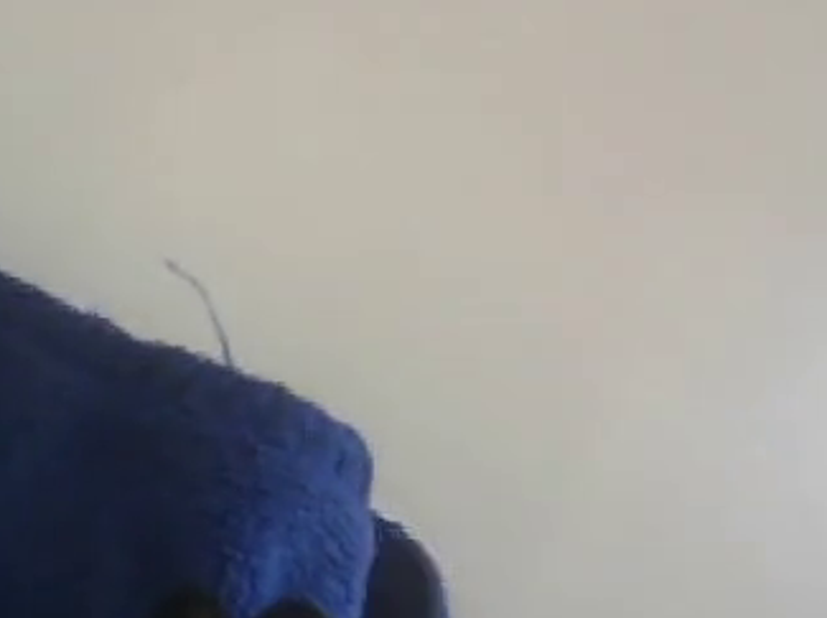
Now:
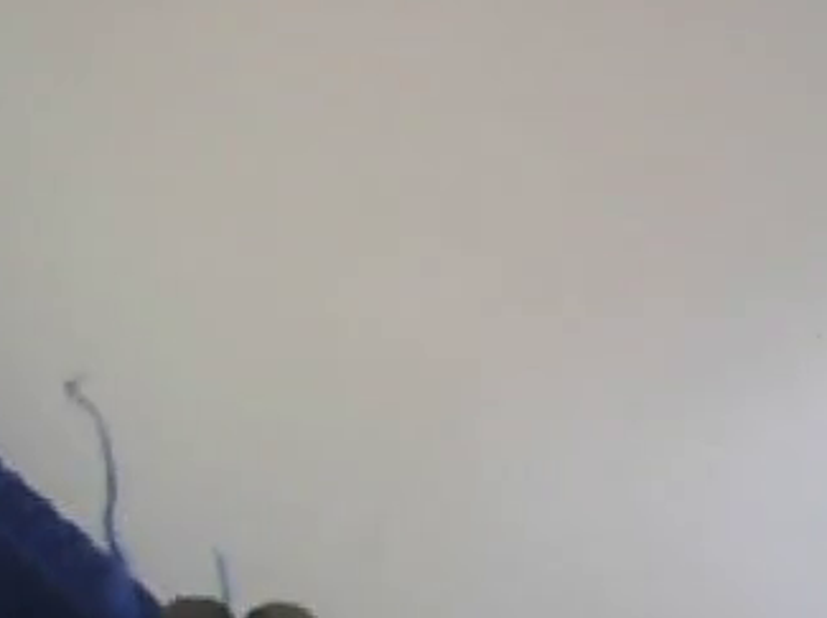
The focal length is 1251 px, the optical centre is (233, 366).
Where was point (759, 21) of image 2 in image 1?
out of view
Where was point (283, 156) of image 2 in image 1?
[617, 113]
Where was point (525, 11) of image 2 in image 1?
out of view
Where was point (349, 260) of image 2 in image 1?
[696, 220]
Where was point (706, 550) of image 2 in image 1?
out of view
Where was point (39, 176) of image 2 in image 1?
[369, 156]
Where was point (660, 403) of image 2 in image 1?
out of view
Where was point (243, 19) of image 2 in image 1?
out of view
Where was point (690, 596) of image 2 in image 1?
out of view
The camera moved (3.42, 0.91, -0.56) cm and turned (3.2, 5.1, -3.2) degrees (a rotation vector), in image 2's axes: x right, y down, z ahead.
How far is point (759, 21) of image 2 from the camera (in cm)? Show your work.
In image 1: out of view, so can't triangulate
Estimated depth ≈ 22.9 cm
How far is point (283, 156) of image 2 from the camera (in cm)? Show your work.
In image 1: (617, 113)
Lens distortion: small
Without the rotation = (617, 113) rotated by (-3.2, -5.1, 3.2) degrees = (506, 208)
Shift in x = 506 - 283 = 223 px
Pixels from centre = 506 - 233 = 273 px
Depth = (focal length * move right - pixels from centre * move ahead) / shift = (1251 * 3.42 - 273 * (-0.56)) / 223 = (4278.42 - (-152.88)) / 223 = 4431.3 / 223 = 19.9 cm
